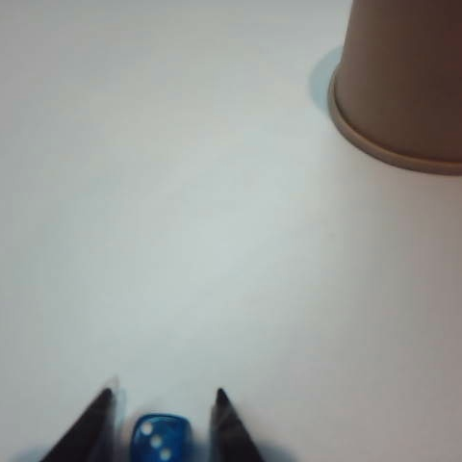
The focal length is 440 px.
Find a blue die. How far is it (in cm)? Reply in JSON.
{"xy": [157, 440], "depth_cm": 9.7}
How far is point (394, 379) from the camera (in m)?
0.103
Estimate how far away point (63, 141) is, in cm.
17.0
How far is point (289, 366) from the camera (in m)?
0.109
